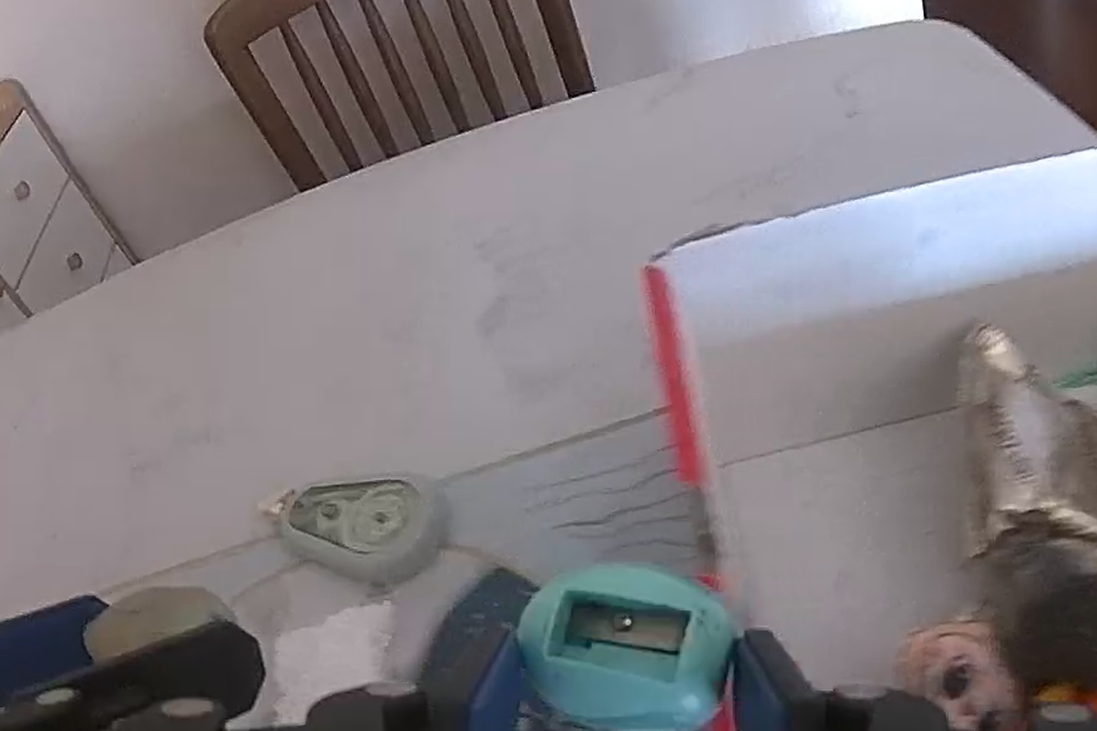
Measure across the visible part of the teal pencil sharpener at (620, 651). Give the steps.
True size ≈ 2.7 cm
Edge pixels: (600, 730), (644, 565)
Size in the image = sqrt((644 - 600)^2 + (730 - 565)^2) = 171 px
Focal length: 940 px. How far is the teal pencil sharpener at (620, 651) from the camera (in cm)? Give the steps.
Distance = focal length * true size / size in the image = 940 * 2.7 / 171 = 14.8 cm
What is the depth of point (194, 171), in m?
1.236
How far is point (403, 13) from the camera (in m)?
1.100
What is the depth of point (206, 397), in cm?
49.9
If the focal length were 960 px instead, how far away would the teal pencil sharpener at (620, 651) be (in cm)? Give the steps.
Distance = focal length * true size / size in the image = 960 * 2.7 / 171 = 15.2 cm
